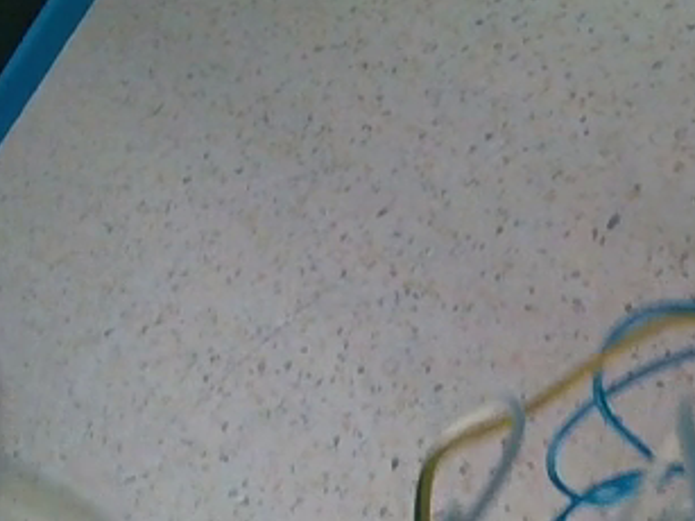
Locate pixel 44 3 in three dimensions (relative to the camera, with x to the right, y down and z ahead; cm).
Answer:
(-20.2, -17.1, 62.5)

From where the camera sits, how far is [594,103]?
0.294 m

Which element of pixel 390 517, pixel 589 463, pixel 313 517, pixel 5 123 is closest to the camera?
pixel 589 463

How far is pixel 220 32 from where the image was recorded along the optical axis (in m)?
0.454

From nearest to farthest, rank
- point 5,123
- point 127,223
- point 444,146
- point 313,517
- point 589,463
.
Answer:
point 589,463
point 313,517
point 444,146
point 127,223
point 5,123

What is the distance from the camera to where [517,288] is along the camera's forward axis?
0.285 m

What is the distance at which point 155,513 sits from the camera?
353 mm

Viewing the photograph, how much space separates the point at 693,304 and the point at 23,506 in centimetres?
31.4

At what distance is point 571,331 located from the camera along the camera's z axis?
266mm

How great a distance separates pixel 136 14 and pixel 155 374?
22.8 centimetres

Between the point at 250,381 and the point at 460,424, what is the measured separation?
0.101 meters

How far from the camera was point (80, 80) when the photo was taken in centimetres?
52.9

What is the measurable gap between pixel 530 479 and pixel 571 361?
37mm

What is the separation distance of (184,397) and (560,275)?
0.559 ft

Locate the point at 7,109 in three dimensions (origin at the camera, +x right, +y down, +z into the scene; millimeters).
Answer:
(-215, -95, 591)

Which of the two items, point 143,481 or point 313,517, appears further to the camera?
point 143,481

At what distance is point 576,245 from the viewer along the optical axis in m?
0.277

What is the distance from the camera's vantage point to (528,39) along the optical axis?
12.72 inches

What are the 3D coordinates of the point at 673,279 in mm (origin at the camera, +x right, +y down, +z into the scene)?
(95, 6, 252)

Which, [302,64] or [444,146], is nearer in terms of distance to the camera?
[444,146]

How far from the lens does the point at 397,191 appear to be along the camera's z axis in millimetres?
336

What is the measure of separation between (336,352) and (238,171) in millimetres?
115

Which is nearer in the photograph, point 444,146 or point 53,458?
point 444,146
